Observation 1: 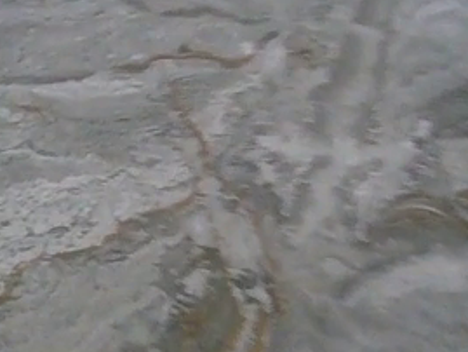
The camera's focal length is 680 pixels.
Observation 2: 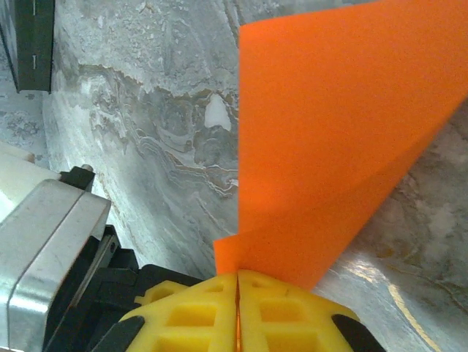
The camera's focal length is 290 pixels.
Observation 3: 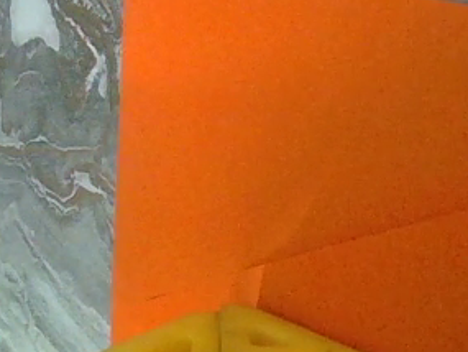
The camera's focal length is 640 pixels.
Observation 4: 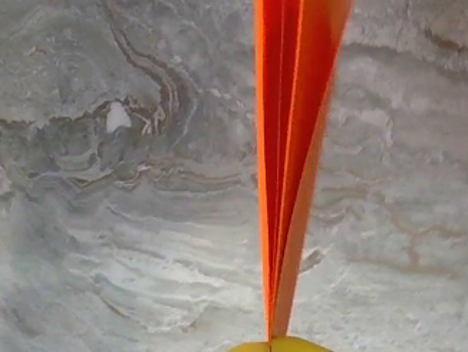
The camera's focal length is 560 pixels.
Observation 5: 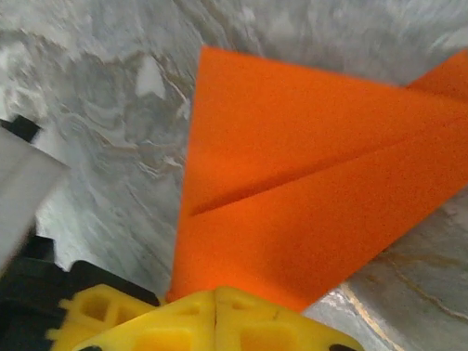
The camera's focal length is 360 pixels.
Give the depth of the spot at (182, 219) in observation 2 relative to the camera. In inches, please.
7.4

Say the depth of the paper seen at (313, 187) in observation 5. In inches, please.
4.0

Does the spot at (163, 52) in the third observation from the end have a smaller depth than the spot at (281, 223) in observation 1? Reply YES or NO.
YES.

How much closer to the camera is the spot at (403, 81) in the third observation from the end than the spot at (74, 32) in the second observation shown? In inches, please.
9.4

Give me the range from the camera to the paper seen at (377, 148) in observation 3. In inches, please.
2.8

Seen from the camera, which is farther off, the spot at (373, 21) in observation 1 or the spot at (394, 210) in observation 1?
spot at (373, 21) in observation 1

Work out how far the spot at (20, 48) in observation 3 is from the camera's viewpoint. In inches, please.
5.3

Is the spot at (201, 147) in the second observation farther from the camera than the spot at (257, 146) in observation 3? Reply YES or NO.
YES.

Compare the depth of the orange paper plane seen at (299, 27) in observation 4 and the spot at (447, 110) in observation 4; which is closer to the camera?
orange paper plane seen at (299, 27) in observation 4

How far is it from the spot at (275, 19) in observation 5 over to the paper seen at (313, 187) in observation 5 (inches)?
2.0

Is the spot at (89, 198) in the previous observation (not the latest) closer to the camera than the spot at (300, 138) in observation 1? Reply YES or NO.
NO.

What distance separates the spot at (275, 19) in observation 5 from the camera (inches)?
4.2

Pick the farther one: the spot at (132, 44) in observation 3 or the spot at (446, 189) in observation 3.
spot at (132, 44) in observation 3

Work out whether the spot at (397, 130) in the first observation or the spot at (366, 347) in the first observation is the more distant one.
spot at (397, 130) in the first observation

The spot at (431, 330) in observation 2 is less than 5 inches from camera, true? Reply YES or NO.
YES.

